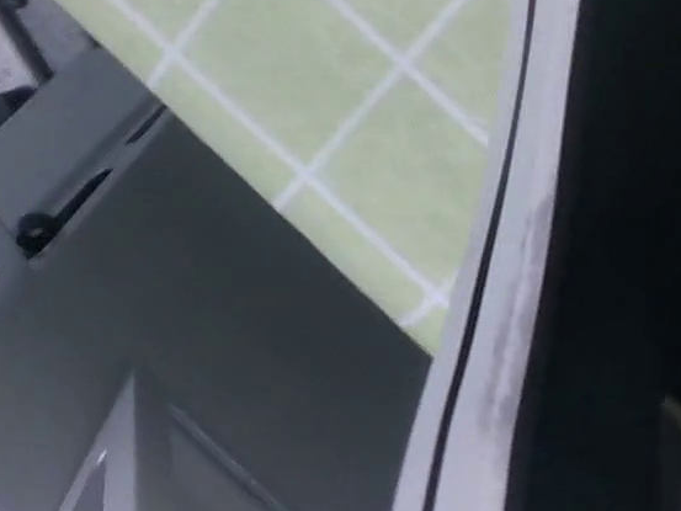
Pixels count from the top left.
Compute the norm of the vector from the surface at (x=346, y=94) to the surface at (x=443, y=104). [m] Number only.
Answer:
0.025
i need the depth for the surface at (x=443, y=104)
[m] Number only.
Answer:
0.288
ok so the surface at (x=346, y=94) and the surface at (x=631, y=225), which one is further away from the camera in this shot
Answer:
surface at (x=346, y=94)
